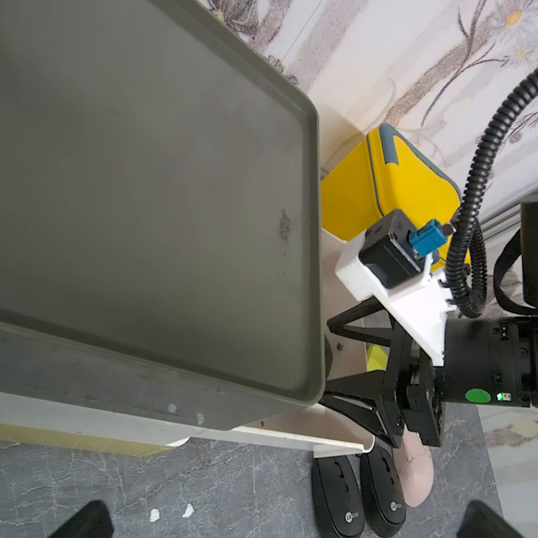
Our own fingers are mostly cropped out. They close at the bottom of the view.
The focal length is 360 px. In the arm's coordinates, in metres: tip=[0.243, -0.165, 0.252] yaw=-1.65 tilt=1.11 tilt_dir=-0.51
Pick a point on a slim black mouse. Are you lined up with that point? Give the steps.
Slim black mouse: pixel (335, 486)
Going straight down, the gripper lands at: (212, 520)
Error right in the image ≈ 0.253 m
Error up in the image ≈ 0.030 m
Image right, in the arm's axes = (cos(yaw), sin(yaw)) = (cos(-1.65), sin(-1.65)) = (-0.079, -0.997)
Image up, in the arm's axes = (-sin(yaw), cos(yaw)) = (0.997, -0.079)
Move = error right * image right + error up * image up = 0.253 * (-0.079, -0.997) + 0.030 * (0.997, -0.079) = (0.010, -0.255) m
Goal = tip + move = (0.243, -0.165) + (0.010, -0.255) = (0.253, -0.420) m
Length of the move = sqrt(0.010^2 + (-0.255)^2) = 0.255 m
Lined up (within 0.02 m)? 0.255 >= 0.02, so no
